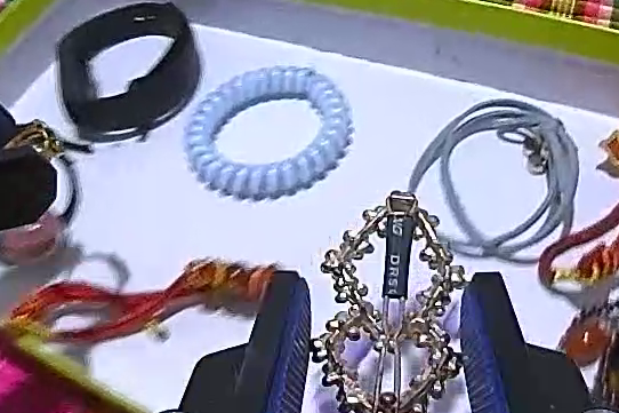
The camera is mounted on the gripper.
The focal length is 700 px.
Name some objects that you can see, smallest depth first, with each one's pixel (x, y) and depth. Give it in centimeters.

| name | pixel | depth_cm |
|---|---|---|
| red string bracelet | [215, 284] | 18.0 |
| gray cord bracelet | [552, 153] | 20.6 |
| light blue coil bracelet | [291, 176] | 21.2 |
| black wristband | [152, 100] | 23.3 |

